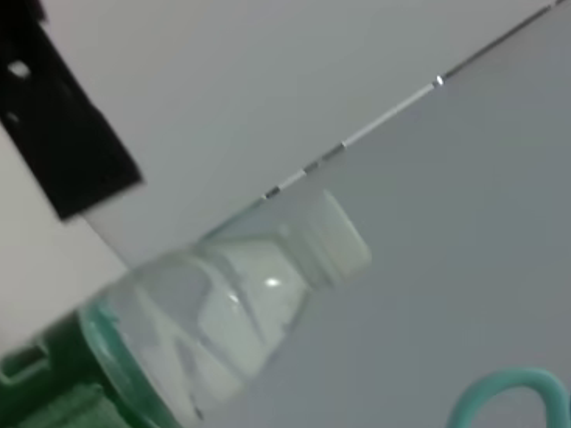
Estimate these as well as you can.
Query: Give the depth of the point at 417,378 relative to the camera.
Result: The point at 417,378 sits about 62.7 centimetres away.
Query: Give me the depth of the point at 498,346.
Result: The depth is 61.1 centimetres.
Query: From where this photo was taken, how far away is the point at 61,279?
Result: I'd say 66.2 centimetres.
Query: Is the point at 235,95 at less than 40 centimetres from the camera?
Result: No.
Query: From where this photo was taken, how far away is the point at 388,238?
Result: It's roughly 75.0 centimetres from the lens.
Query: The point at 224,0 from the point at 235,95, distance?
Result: My estimate is 8.4 centimetres.
